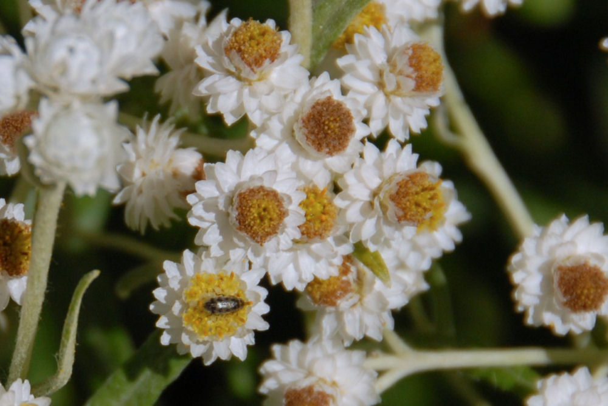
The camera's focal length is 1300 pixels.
From the look of it, the pearly everlasting flower at (400, 203) is 0.099 m from the camera.
The spot at (430, 340) has a depth from the camera of 0.116 m.
Weighing the narrow leaf at (67, 341) against the green stem at (479, 146) for camera distance, the nearer is the narrow leaf.
Relative to the camera, the fuzzy stem at (37, 277) sits at a depth of 0.090 m.
From the viewpoint of this photo, the flower head at (210, 306) is 0.098 m away.
In this image, the depth of the yellow disc floret at (214, 296) is roughly 0.098 m.
From the camera's viewpoint, the farther of the spot at (590, 205) and the spot at (297, 149) is the spot at (590, 205).
